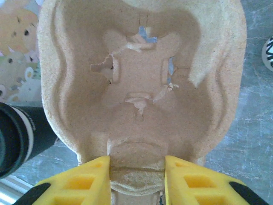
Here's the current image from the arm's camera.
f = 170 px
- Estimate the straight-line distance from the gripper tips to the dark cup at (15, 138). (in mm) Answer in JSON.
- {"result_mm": 158}
